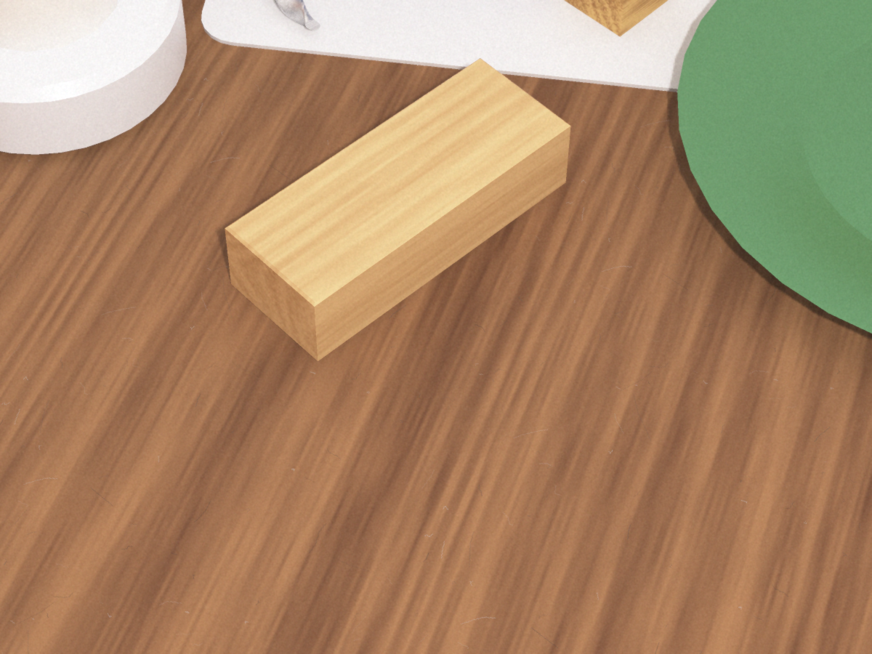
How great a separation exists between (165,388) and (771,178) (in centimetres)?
23.0

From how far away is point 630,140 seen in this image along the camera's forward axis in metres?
0.757

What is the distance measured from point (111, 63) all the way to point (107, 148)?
1.44 inches

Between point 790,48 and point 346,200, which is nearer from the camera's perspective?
point 346,200

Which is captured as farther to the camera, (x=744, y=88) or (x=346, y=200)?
(x=744, y=88)

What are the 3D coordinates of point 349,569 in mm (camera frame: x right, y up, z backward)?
(-28, -77, -642)

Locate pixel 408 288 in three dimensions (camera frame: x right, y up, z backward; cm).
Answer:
(-1.0, 1.3, -70.6)

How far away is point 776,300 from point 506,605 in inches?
6.20

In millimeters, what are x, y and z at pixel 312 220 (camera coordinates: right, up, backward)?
(-42, 36, -689)

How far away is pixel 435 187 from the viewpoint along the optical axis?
699 millimetres

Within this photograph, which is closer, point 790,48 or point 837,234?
point 837,234

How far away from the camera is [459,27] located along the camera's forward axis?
2.596ft

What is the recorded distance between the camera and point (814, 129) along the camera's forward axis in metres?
0.754

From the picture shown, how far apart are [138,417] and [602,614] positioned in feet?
0.557

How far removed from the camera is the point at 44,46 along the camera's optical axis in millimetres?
734

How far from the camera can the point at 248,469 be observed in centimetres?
66.5

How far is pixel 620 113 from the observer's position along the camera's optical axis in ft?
2.512

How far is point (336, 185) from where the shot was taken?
69.9cm

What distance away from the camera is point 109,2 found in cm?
74.2

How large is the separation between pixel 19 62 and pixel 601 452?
0.254 meters

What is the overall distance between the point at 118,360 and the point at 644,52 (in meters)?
0.242
